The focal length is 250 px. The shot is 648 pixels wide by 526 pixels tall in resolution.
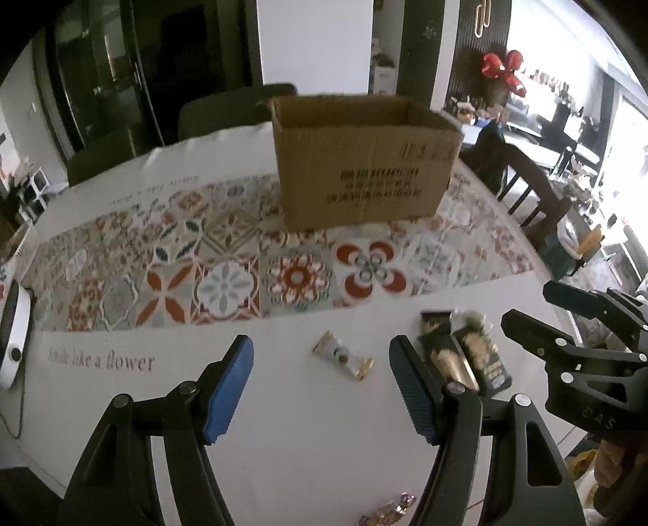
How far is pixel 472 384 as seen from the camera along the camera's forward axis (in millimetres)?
200

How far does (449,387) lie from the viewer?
7.4 centimetres

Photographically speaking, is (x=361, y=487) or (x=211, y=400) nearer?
(x=211, y=400)

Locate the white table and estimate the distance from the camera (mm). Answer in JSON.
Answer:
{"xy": [283, 445], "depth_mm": 188}

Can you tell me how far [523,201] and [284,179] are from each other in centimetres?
62.3

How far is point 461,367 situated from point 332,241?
0.220 m

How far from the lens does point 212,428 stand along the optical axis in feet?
0.209

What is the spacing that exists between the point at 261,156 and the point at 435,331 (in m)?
0.456

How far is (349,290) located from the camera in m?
0.283

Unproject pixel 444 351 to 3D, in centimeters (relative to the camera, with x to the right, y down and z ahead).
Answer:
(12.2, 7.5, 21.6)

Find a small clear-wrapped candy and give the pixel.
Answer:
[343,356]

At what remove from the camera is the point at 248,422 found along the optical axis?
19.9 cm

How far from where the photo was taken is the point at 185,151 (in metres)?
0.523

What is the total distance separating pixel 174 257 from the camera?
31.4 cm

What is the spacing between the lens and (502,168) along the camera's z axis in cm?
52.3

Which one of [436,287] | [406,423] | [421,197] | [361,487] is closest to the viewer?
[361,487]

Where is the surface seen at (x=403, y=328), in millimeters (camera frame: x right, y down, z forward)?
(89, 58, 254)

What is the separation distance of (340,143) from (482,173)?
626mm

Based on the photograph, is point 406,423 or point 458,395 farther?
point 406,423
